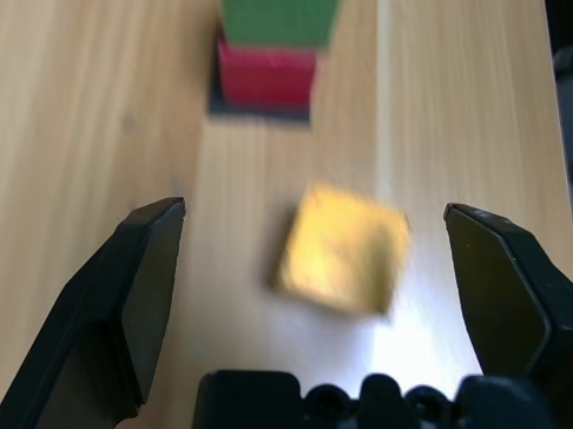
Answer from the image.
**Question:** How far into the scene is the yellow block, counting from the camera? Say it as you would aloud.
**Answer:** Sixteen centimetres

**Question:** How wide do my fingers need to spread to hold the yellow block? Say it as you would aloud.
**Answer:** Four centimetres

